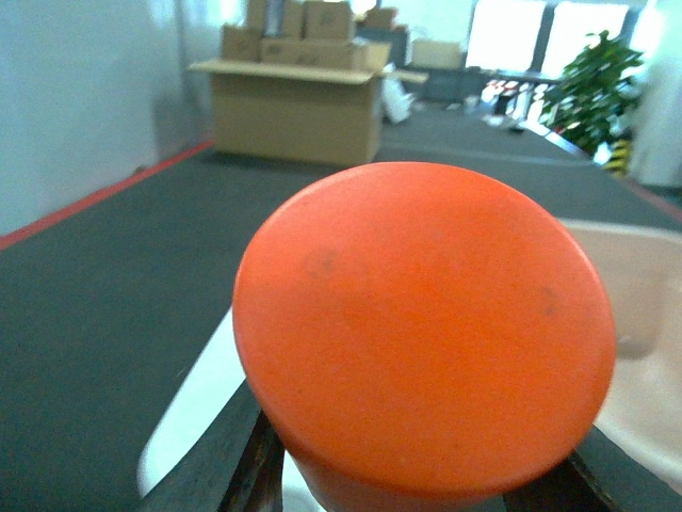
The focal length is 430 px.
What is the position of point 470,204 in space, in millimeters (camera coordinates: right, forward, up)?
(18, 64, 9)

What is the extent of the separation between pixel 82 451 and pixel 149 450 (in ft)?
0.191

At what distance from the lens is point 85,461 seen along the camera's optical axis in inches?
13.98

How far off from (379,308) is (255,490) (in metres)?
0.038

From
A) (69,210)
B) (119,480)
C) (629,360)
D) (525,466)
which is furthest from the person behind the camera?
(69,210)

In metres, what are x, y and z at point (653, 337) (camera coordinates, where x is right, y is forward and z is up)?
(0.351, 0.491, -0.083)

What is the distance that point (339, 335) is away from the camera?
0.201ft

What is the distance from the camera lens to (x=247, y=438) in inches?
2.68

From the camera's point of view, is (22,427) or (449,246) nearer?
(449,246)

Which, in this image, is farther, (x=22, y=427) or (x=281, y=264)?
(x=22, y=427)

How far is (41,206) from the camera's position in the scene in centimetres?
78.5

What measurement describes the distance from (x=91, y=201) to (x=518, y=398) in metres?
1.008

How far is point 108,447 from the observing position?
367 millimetres

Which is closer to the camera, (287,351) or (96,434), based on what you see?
(287,351)

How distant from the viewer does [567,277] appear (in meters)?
0.063

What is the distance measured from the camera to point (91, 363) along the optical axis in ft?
1.491

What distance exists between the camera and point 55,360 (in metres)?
0.456

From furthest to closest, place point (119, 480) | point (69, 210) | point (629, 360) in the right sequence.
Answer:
1. point (69, 210)
2. point (629, 360)
3. point (119, 480)

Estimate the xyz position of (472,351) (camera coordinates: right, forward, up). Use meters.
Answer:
(0.018, 0.062, -0.012)

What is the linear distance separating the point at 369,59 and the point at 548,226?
1.415 metres

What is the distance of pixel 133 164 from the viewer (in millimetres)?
1045

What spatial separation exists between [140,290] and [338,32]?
34.42 inches
